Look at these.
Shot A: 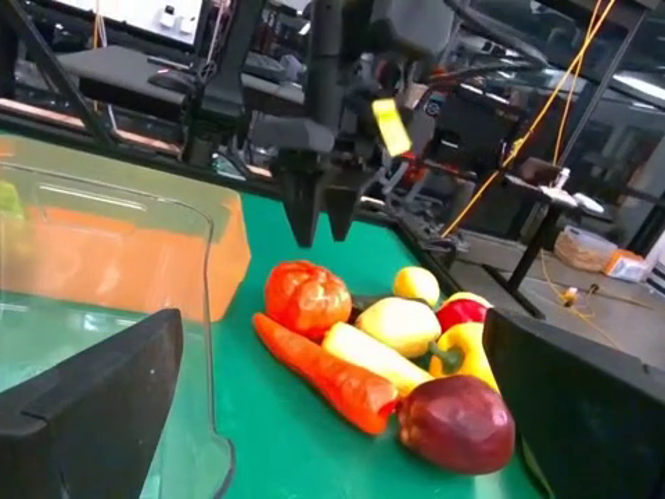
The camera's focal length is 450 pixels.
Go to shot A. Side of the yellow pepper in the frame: right.
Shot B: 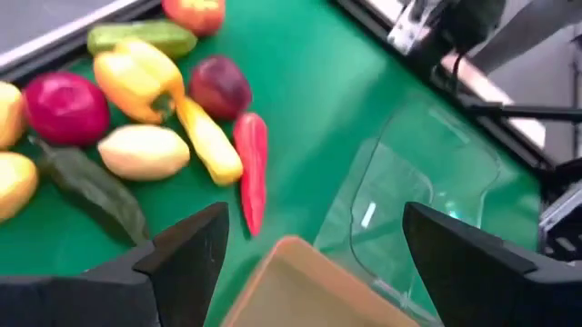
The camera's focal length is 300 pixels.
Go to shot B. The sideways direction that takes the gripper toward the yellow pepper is left.
